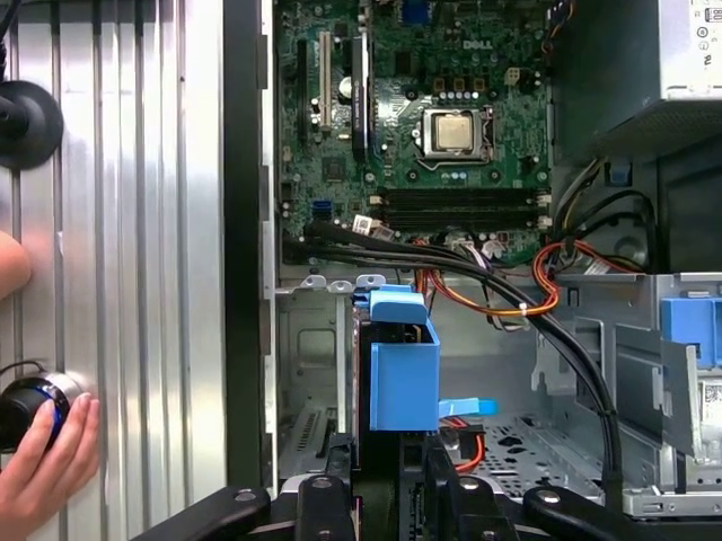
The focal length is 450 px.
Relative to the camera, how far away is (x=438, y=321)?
1.375 feet

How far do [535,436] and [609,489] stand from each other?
0.113 m

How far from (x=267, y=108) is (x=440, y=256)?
16.6 cm

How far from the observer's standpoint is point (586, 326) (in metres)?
0.341

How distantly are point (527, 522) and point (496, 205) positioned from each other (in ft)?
1.088

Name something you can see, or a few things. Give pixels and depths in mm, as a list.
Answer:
- blue side rails [403, 365]: 121 mm

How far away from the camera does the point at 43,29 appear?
1.377 feet

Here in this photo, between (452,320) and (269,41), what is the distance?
27.9cm

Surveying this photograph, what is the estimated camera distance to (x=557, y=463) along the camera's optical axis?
0.319 meters

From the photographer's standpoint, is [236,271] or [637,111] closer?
[236,271]

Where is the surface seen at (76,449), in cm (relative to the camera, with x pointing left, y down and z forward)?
(24.8, 15.0, 38.3)

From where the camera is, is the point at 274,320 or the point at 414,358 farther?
the point at 274,320

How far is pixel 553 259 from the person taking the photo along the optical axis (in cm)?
38.7

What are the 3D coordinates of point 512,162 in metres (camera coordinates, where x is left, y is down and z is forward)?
(-0.138, -0.103, 0.405)

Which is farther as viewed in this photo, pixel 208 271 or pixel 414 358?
pixel 208 271

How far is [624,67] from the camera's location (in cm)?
30.1

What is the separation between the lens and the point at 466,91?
0.403m

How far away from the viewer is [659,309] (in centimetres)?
26.0
